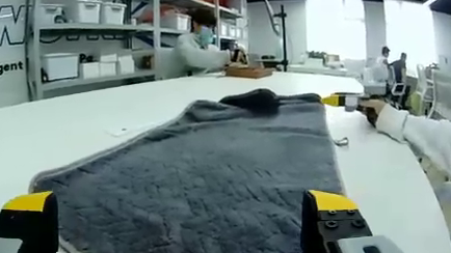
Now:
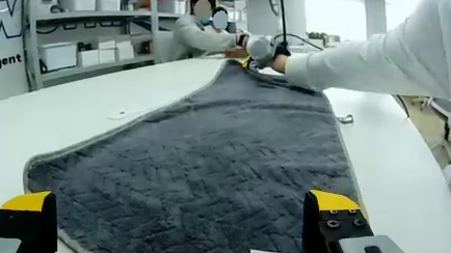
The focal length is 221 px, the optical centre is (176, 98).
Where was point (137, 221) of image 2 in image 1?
[140, 235]
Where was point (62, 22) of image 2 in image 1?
[65, 32]
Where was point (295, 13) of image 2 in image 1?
[296, 32]
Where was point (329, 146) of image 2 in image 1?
[324, 168]
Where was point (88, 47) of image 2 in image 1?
[90, 59]
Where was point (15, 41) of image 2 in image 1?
[17, 48]
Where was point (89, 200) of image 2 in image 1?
[94, 215]
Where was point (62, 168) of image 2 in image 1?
[66, 184]
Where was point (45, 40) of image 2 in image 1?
[47, 50]
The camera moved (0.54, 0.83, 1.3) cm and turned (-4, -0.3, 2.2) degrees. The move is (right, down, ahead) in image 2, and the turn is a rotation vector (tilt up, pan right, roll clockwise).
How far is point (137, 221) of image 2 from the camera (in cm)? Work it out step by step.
Match in image 1: (140, 235)
Lens distortion: too large to triangulate
Estimated depth ≈ 15.4 cm
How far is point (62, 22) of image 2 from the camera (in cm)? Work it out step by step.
Match in image 1: (65, 32)
Lens distortion: too large to triangulate
Estimated depth ≈ 230.9 cm
